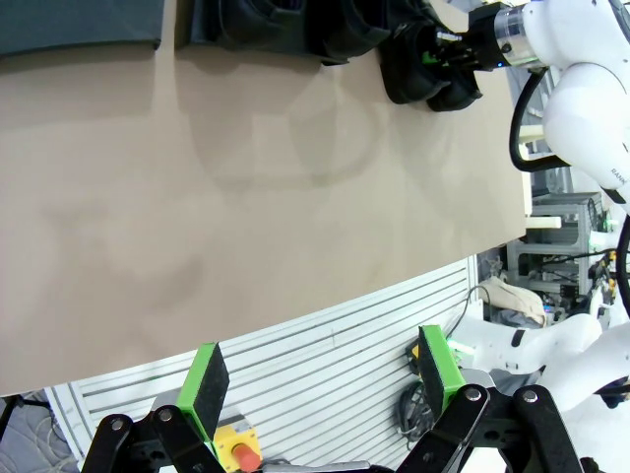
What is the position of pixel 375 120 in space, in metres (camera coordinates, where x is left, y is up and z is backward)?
(-0.092, 0.197, -0.551)

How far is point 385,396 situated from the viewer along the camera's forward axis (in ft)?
2.573

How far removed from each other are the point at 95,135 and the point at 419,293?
74.0 centimetres

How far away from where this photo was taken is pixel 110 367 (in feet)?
1.115

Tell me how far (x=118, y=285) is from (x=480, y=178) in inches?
28.70

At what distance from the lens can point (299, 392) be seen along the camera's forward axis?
65.0cm

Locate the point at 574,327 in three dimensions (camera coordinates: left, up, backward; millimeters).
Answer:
(-563, -187, -629)

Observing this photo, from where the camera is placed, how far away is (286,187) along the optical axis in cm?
46.4

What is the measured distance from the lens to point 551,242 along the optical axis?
2275 millimetres

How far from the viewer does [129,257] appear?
0.354 meters

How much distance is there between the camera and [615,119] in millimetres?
255

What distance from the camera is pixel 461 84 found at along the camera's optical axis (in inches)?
21.92

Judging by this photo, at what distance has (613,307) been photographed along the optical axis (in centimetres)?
186.7

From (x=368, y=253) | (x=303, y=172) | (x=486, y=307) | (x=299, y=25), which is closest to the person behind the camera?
(x=299, y=25)

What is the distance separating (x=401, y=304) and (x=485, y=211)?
29.1 cm

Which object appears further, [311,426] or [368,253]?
[311,426]

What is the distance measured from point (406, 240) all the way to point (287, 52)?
1.175ft

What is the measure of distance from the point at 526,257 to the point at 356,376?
2.338 metres

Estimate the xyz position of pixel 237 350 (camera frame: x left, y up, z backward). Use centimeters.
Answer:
(13.8, -18.3, -58.0)

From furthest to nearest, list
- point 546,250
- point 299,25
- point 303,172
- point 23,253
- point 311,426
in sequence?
1. point 546,250
2. point 311,426
3. point 303,172
4. point 299,25
5. point 23,253

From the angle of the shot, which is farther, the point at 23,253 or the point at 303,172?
the point at 303,172

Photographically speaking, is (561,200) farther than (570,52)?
Yes

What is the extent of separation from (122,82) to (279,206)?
251mm
